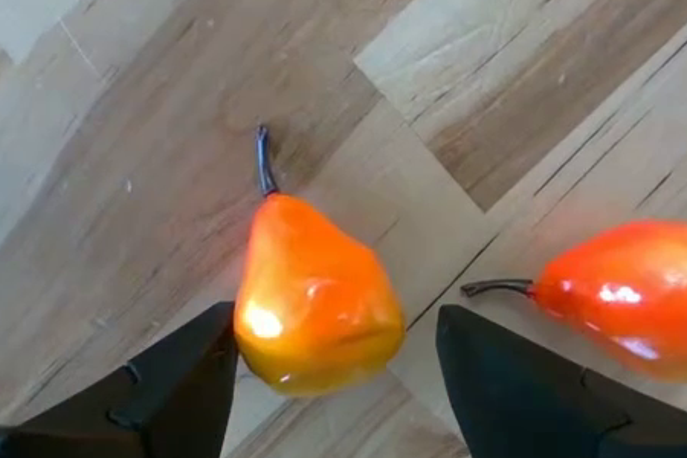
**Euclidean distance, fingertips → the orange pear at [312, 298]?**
3.0 cm

